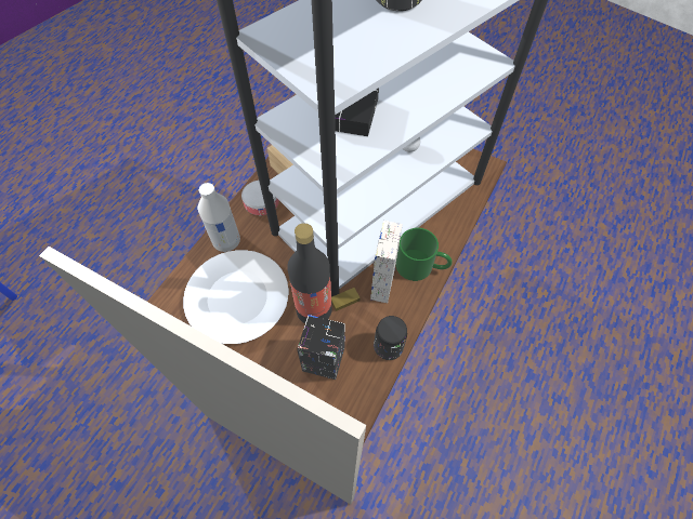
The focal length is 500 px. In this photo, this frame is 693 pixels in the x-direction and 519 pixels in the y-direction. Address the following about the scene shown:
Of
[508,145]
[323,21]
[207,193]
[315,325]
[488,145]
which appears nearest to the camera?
[323,21]

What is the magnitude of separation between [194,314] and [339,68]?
1.980 ft

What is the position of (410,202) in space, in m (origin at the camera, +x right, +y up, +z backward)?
(0.153, 0.135, -1.181)

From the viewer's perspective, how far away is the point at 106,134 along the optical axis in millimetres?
2361

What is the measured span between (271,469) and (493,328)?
3.074ft

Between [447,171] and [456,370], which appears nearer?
[447,171]

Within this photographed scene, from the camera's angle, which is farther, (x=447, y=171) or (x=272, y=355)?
(x=447, y=171)

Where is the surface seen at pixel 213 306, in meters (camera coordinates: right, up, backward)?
(-0.281, -0.100, -1.054)

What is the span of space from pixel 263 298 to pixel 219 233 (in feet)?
0.557

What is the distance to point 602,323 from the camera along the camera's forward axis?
6.158 ft

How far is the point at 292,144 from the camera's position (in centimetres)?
82.6

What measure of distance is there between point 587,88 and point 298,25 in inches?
90.07

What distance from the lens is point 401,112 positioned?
0.864 metres

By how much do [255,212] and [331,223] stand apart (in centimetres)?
39.0

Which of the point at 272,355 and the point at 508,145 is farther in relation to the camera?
the point at 508,145

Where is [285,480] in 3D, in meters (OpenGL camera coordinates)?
(-0.197, -0.713, -1.601)

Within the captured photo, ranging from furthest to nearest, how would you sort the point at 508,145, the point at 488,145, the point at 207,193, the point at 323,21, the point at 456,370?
1. the point at 508,145
2. the point at 456,370
3. the point at 488,145
4. the point at 207,193
5. the point at 323,21

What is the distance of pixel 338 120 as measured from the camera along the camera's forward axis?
81.7 centimetres

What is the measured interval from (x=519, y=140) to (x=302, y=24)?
186.3cm

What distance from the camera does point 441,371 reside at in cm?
178.3

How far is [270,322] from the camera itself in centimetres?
102.3

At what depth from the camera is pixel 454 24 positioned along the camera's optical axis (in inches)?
28.37

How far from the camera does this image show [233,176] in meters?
2.233
